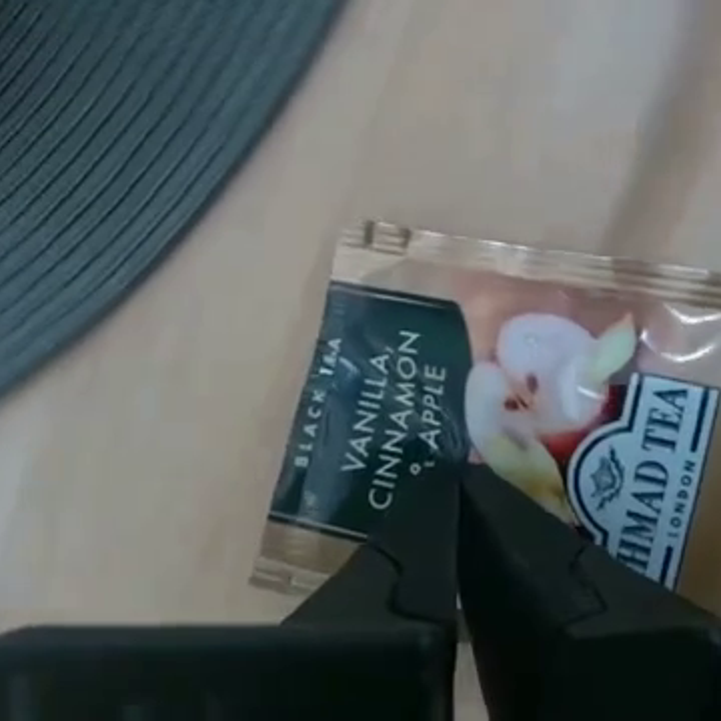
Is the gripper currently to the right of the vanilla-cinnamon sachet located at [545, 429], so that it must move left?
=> no
